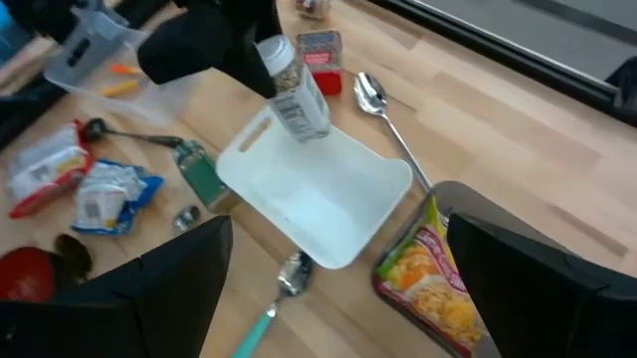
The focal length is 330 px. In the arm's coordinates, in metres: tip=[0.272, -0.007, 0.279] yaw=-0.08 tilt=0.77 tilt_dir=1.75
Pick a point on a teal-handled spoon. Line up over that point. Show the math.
Teal-handled spoon: pixel (295, 272)
Where the gripper would land: (382, 279)
Offset right in the picture ≈ -0.103 m
Offset up in the picture ≈ 0.013 m
Picture right, in the arm's axes = (cos(yaw), sin(yaw)) = (cos(-0.08), sin(-0.08)) = (0.997, -0.080)
Picture up, in the arm's axes = (-sin(yaw), cos(yaw)) = (0.080, 0.997)
Move = offset right × picture right + offset up × picture up = -0.103 × (0.997, -0.080) + 0.013 × (0.080, 0.997) = (-0.102, 0.021) m
Goal = tip + move = (0.272, -0.007) + (-0.102, 0.021) = (0.170, 0.014) m
Length of the move = √((-0.102)² + 0.021²) = 0.104 m
Lined up before moving (within 0.02 m)? 0.104 ≥ 0.02, so no
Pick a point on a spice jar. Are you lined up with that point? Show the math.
Spice jar: pixel (297, 103)
Where the gripper would land: (382, 279)
Offset right in the picture ≈ -0.066 m
Offset up in the picture ≈ 0.157 m
Picture right, in the arm's axes = (cos(yaw), sin(yaw)) = (cos(-0.08), sin(-0.08)) = (0.997, -0.080)
Picture up, in the arm's axes = (-sin(yaw), cos(yaw)) = (0.080, 0.997)
Move = offset right × picture right + offset up × picture up = -0.066 × (0.997, -0.080) + 0.157 × (0.080, 0.997) = (-0.053, 0.162) m
Goal = tip + move = (0.272, -0.007) + (-0.053, 0.162) = (0.219, 0.155) m
Length of the move = √((-0.053)² + 0.162²) = 0.170 m
Lined up (within 0.02 m)? 0.170 ≥ 0.02, so no
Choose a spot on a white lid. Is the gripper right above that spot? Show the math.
White lid: pixel (275, 49)
Where the gripper would land: (382, 279)
Offset right in the picture ≈ -0.074 m
Offset up in the picture ≈ 0.188 m
Picture right, in the arm's axes = (cos(yaw), sin(yaw)) = (cos(-0.08), sin(-0.08)) = (0.997, -0.080)
Picture up, in the arm's axes = (-sin(yaw), cos(yaw)) = (0.080, 0.997)
Move = offset right × picture right + offset up × picture up = -0.074 × (0.997, -0.080) + 0.188 × (0.080, 0.997) = (-0.059, 0.193) m
Goal = tip + move = (0.272, -0.007) + (-0.059, 0.193) = (0.213, 0.186) m
Length of the move = √((-0.059)² + 0.193²) = 0.202 m
Lined up (within 0.02 m)? 0.202 ≥ 0.02, so no
